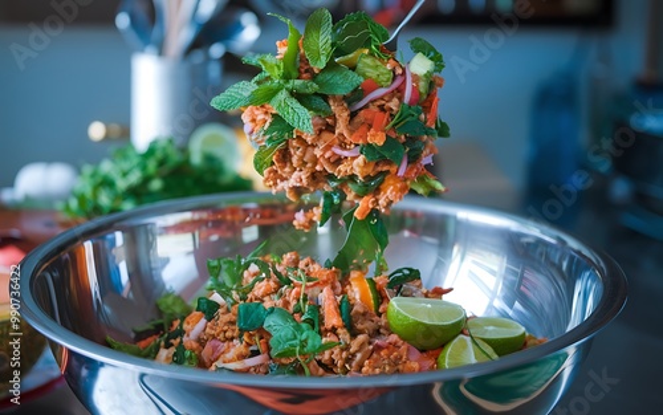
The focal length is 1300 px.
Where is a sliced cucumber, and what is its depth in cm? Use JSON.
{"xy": [422, 72], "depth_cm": 80.2}
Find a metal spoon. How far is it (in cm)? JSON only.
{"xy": [232, 31], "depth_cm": 147.6}
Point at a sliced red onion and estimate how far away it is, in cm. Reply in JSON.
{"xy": [377, 93], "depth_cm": 78.3}
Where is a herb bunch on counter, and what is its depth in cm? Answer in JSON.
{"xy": [147, 179], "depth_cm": 120.9}
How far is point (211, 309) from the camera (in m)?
0.853
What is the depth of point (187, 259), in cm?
93.1
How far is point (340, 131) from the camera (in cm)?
77.7
